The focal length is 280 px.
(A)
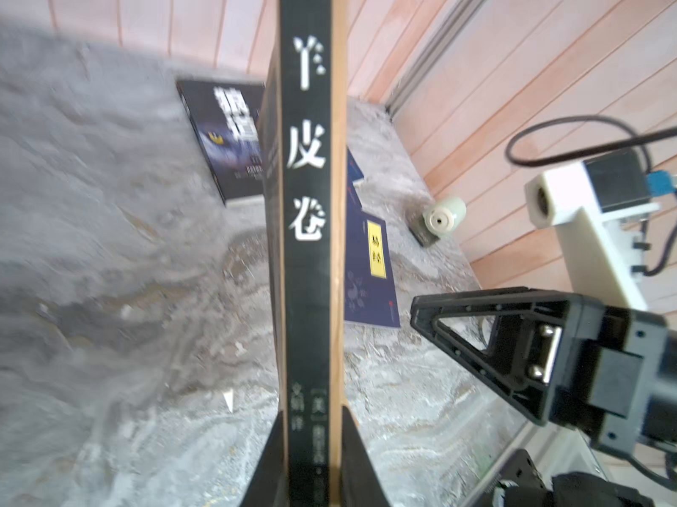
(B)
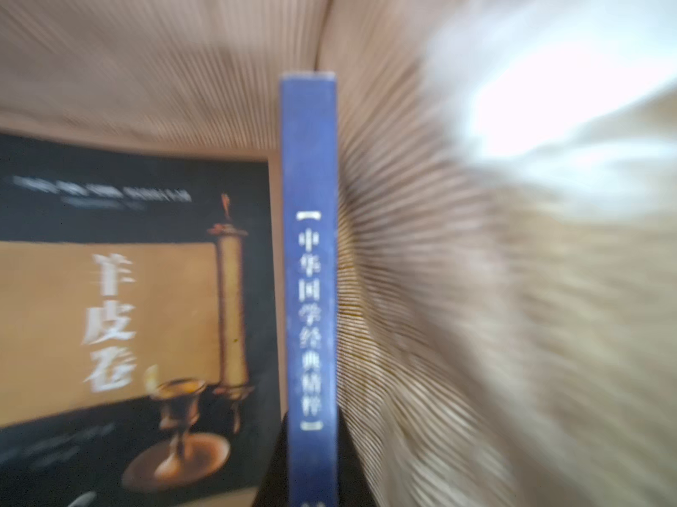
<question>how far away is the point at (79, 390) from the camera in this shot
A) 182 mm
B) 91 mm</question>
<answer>B</answer>
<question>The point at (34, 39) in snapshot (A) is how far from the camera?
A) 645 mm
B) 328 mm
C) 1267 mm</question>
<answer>B</answer>
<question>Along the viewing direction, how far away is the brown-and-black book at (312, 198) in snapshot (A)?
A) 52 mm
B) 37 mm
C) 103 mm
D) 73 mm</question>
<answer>A</answer>
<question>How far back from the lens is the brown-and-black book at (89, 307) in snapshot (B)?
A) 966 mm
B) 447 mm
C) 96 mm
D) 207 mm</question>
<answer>C</answer>
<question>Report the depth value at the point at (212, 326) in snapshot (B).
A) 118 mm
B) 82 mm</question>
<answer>A</answer>
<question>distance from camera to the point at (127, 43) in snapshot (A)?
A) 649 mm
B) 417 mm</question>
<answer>B</answer>
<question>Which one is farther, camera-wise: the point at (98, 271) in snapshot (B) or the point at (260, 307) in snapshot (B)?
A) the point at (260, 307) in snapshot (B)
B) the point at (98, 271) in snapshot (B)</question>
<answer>A</answer>
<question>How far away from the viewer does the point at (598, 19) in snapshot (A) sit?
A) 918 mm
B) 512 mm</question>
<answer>B</answer>
